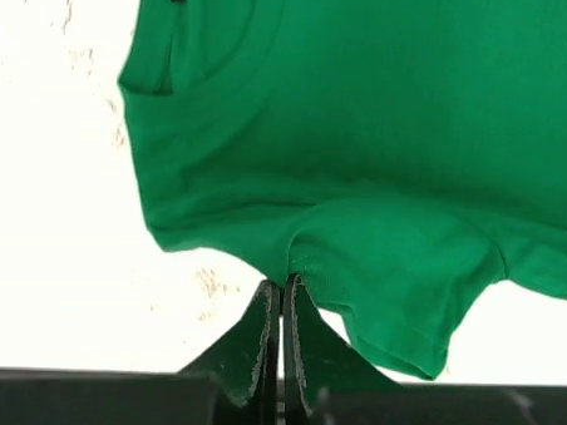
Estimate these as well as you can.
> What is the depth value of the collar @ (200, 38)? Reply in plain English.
The camera is 12.3 inches from the collar @ (200, 38).
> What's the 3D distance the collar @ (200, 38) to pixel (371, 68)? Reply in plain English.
I get 4.4 inches.
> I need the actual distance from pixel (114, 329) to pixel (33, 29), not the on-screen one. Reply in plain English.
Around 8.3 inches.
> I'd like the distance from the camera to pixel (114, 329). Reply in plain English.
I'd say 14.2 inches.
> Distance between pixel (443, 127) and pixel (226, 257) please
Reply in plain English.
~6.9 inches
